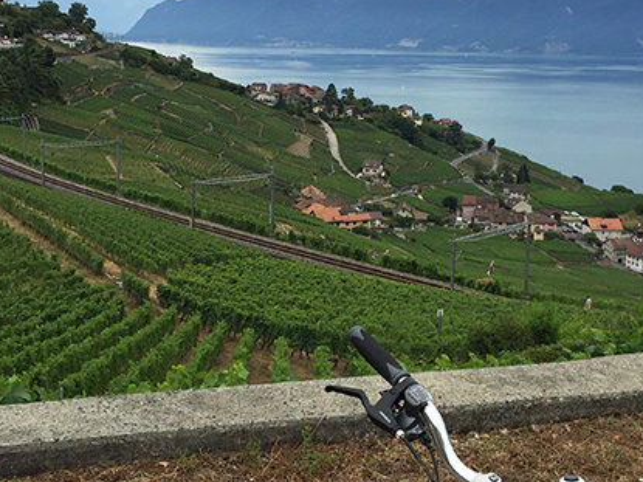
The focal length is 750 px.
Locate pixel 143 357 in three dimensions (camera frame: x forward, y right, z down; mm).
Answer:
(21219, -5030, 3277)

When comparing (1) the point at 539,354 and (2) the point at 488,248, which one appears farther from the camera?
(2) the point at 488,248

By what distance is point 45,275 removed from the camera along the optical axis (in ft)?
90.7

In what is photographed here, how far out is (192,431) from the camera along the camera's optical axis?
13.1ft

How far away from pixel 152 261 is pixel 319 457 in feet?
95.6

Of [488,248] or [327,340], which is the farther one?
[488,248]

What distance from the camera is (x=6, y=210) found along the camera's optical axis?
36795 millimetres

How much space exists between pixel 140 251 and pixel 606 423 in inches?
1188

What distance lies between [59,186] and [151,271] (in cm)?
2481

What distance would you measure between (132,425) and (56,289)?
2387 cm

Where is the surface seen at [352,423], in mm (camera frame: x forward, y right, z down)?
(4264, 174, 1030)

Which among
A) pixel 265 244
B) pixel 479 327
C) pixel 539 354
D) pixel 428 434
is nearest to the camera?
pixel 428 434

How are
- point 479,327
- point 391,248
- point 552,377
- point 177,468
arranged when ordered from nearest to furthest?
point 177,468
point 552,377
point 479,327
point 391,248

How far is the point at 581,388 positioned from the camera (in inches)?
190

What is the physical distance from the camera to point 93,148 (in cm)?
7643

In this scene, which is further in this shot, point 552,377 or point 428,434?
point 552,377

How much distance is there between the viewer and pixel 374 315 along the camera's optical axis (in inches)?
1111

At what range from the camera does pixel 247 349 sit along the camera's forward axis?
21842 mm

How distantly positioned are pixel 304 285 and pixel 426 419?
3096cm

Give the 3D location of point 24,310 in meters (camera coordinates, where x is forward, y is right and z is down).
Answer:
(23.14, -9.19, 2.15)

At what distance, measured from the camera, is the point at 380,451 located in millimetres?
4231

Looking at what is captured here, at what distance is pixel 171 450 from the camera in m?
3.97

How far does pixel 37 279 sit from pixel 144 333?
26.2ft
